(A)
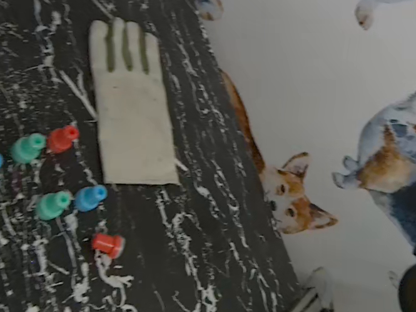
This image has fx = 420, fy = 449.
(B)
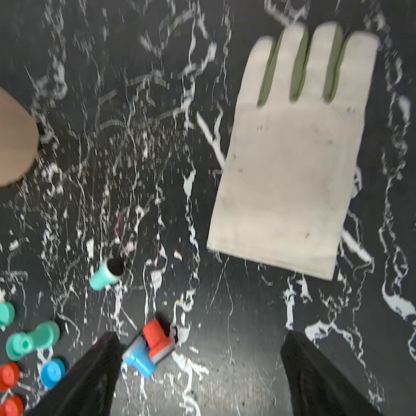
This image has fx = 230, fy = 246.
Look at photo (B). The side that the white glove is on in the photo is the right.
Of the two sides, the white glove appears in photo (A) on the left.
